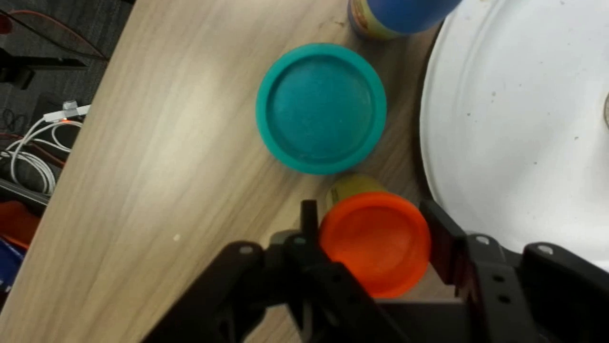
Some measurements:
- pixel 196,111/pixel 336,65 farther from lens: Pixel 196,111
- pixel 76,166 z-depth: 0.201 m
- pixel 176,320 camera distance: 0.086 m
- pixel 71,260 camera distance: 0.219 m
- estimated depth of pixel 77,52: 1.204 m
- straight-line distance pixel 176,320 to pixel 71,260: 0.176 m
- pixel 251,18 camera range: 0.176 m
